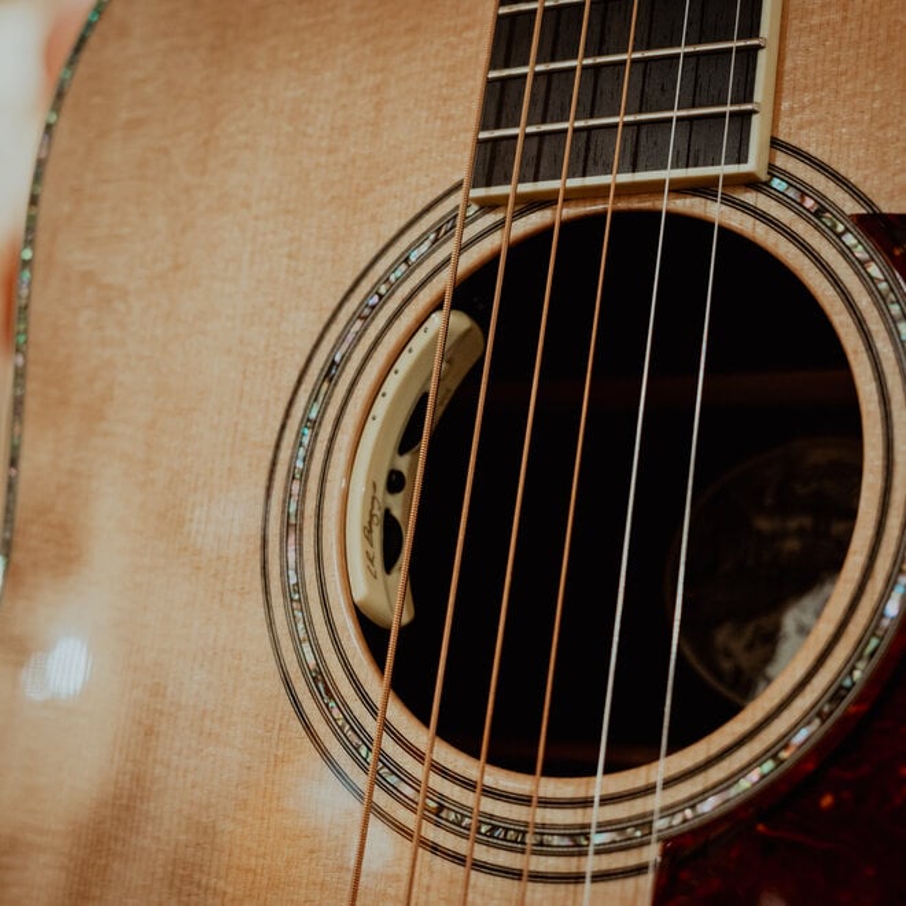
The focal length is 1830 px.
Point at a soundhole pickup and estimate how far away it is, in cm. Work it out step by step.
Pixel: (398, 461)
Endpoints: (360, 610), (439, 313)
Span in pixels = sqrt((439 - 360)^2 + (610 - 313)^2) = 307 px
Actual span ≈ 6.1 cm
Distance = focal length * actual span / span in pixels = 1830 * 6.1 / 307 = 36.4 cm
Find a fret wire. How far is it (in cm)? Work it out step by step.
Pixel: (626, 118)
Endpoints: (478, 135), (758, 107)
Span in pixels = sqrt((758 - 478)^2 + (135 - 107)^2) = 281 px
Actual span ≈ 5.3 cm
Distance = focal length * actual span / span in pixels = 1830 * 5.3 / 281 = 34.5 cm
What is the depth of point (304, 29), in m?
0.40
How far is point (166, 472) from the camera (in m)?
0.38
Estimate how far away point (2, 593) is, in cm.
39.1
